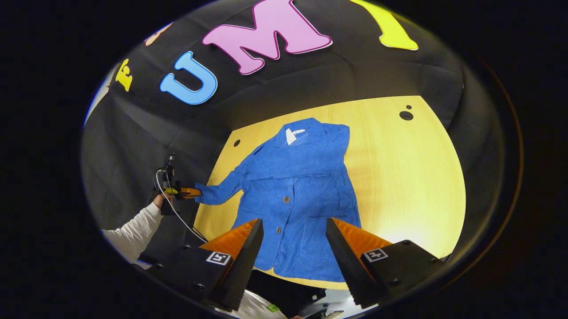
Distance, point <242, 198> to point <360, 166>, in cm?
Close to 45.1cm.
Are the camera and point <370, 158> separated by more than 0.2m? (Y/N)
Y.
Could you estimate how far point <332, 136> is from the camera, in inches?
Maybe 18.2in.
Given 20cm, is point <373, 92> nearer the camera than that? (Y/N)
N.
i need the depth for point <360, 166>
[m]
Roughly 0.370m from the viewpoint.
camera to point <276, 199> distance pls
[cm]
It's about 44.7cm away.
